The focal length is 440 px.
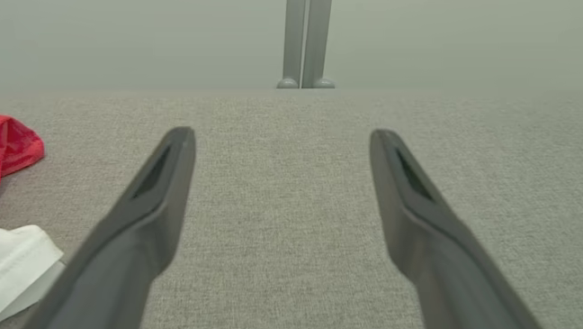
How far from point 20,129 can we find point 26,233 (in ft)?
0.424

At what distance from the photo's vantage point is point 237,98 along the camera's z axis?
439mm

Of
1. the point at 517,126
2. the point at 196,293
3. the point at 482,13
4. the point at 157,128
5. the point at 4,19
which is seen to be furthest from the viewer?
the point at 482,13

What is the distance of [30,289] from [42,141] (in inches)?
5.88

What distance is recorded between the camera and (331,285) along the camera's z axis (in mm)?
253

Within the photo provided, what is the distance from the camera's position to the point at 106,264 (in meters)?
0.069

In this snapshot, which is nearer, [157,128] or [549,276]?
[549,276]

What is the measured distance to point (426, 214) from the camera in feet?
0.272

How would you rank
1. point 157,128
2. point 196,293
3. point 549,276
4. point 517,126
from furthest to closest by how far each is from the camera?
point 517,126 > point 157,128 > point 549,276 > point 196,293

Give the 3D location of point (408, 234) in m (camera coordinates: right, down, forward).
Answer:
(0.022, 0.013, 0.085)

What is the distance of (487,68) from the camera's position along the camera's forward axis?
83.6 cm

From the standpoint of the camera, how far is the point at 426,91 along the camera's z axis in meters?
0.482

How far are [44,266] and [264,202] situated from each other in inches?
5.43

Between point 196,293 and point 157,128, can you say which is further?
point 157,128

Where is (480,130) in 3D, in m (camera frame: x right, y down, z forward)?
(0.173, -0.032, 0.409)

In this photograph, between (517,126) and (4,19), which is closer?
(517,126)

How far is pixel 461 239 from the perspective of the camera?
3.09 inches

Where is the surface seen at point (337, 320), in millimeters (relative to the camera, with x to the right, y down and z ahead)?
(24, 80, 237)

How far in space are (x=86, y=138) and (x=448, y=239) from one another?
343 mm

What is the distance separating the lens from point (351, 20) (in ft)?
2.455

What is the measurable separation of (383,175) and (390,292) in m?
0.173

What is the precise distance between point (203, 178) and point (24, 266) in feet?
0.437

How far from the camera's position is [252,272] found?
25.6 centimetres
